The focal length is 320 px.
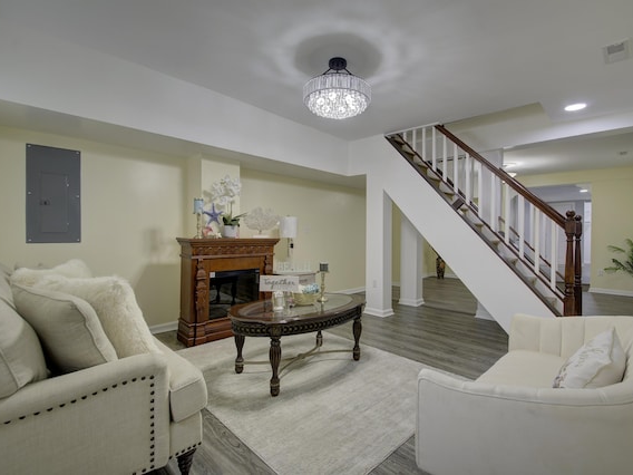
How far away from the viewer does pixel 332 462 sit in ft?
5.43

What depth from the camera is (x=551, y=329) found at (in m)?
1.97

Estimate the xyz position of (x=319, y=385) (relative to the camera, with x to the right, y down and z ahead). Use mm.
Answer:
(26, 1150, 2482)

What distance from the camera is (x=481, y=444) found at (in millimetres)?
1078

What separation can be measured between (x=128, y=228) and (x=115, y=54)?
1755 millimetres

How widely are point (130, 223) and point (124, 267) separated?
0.49 m

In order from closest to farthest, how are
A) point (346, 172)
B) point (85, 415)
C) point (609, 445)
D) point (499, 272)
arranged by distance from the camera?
1. point (609, 445)
2. point (85, 415)
3. point (499, 272)
4. point (346, 172)

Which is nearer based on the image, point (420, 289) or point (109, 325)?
point (109, 325)

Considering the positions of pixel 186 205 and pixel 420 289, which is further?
pixel 420 289

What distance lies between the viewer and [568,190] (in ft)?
25.2

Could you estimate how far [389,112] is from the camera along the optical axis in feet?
12.6

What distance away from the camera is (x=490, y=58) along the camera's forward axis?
262 centimetres

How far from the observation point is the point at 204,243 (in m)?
3.51

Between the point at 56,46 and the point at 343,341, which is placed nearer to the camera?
the point at 56,46

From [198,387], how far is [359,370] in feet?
5.26

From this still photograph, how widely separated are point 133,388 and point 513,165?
6989 millimetres

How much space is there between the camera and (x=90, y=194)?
343 cm

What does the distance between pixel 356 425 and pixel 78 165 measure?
356 cm

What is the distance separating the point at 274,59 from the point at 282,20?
0.51 metres

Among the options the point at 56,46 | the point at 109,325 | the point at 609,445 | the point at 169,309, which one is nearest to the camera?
the point at 609,445

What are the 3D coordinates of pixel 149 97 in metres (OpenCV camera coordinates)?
(-1.58, -1.33, 3.09)

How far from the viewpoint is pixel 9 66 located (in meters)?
2.45

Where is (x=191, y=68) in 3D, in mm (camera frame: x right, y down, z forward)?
(-1148, -1554, 2980)
